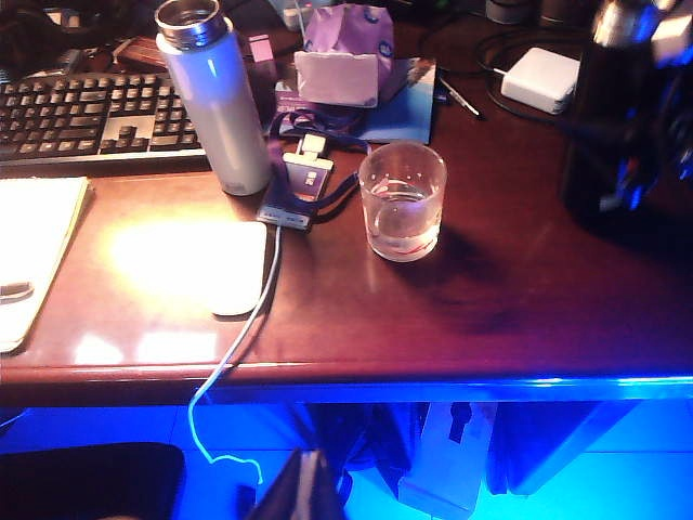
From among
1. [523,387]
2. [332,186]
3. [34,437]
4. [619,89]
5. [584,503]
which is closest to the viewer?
[619,89]

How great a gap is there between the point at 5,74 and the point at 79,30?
0.113 m

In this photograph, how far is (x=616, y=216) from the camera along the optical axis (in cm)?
51.0

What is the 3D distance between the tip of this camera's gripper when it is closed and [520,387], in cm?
37.2

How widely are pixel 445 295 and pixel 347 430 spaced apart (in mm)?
613

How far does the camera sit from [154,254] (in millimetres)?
524

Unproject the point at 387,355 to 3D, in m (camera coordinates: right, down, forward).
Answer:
(0.028, 0.085, 0.440)

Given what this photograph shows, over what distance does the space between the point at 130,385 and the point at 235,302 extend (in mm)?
118

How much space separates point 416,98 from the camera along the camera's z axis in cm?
61.8

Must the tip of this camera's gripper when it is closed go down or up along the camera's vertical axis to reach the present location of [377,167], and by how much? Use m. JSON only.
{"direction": "up", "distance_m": 0.128}

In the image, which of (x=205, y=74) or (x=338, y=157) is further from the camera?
(x=338, y=157)

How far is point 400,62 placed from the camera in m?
0.650

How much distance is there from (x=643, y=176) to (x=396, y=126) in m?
0.286

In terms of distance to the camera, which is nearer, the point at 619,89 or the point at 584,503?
the point at 619,89

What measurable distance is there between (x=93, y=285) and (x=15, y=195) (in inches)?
6.80

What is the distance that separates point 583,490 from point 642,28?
1130 mm

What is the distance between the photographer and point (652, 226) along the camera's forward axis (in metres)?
0.500

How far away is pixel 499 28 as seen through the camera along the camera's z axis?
0.710m

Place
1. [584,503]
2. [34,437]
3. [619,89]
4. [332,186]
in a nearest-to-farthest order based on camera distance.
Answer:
[619,89] → [332,186] → [584,503] → [34,437]

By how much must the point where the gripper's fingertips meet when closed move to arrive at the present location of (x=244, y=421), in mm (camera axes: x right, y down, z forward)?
(-269, 363, 1134)

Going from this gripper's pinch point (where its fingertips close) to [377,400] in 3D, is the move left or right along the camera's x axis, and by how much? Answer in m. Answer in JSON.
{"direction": "right", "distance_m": 0.029}

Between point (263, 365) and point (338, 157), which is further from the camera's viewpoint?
point (338, 157)

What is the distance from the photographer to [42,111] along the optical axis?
2.047ft

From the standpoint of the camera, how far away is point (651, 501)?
1.141 m

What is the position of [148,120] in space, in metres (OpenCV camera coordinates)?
(-0.256, -0.174, 0.611)

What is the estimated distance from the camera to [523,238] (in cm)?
50.1

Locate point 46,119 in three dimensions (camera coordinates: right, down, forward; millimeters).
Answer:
(-388, -177, 618)
